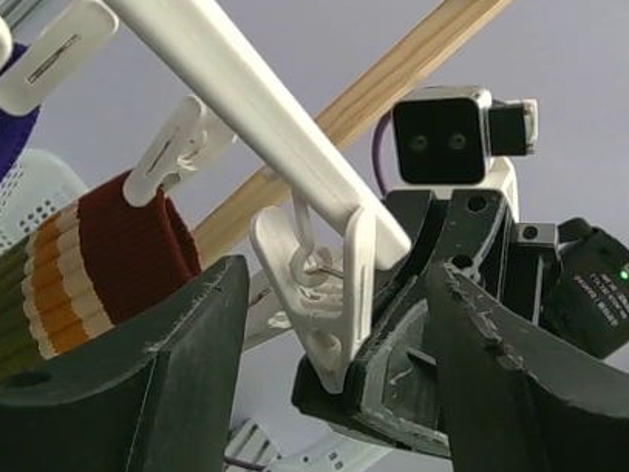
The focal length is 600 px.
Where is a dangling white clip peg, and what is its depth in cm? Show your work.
Pixel: (176, 147)
Edge pixels: (155, 138), (190, 177)
Apparent span = √((190 - 155)² + (177 - 138)²) = 52 px
Actual span ≈ 1.7 cm
Distance = focal length · actual span / apparent span = 600 · 1.7 / 52 = 19.6 cm
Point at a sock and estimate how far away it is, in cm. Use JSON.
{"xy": [104, 260], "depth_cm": 19.8}
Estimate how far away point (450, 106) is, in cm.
26.7
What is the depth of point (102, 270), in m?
0.198
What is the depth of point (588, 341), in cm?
28.3
